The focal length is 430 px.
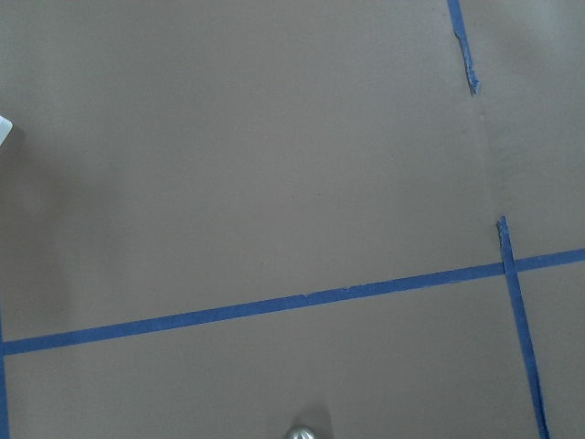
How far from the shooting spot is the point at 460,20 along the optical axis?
36.7 centimetres

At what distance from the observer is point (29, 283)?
0.322 metres

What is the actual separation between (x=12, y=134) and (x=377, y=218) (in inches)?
11.74

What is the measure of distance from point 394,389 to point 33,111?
14.12 inches

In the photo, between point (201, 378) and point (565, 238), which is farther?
point (565, 238)

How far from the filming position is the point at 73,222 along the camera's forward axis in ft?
1.081

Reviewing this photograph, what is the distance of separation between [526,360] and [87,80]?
416 millimetres

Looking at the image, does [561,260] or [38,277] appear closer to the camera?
[38,277]

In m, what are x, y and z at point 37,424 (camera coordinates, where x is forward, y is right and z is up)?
(0.309, -0.188, -0.149)

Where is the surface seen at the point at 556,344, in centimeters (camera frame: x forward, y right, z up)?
(33.6, 20.9, -9.7)

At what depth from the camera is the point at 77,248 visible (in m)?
0.327

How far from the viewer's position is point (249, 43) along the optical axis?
1.166 ft

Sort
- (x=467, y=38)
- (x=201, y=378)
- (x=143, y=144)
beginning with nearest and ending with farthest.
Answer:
(x=201, y=378)
(x=143, y=144)
(x=467, y=38)

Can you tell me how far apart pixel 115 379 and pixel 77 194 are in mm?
144

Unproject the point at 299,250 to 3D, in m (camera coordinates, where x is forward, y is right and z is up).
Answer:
(0.336, 0.005, -0.022)

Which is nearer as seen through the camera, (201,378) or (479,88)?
(201,378)

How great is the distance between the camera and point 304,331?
0.328m

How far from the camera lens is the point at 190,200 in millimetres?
336

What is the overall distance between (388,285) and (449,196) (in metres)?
0.089

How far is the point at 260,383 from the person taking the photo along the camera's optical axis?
32.1 cm

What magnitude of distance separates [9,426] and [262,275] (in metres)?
0.214

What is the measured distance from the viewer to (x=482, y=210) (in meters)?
0.347

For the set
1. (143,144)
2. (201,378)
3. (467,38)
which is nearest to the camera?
(201,378)
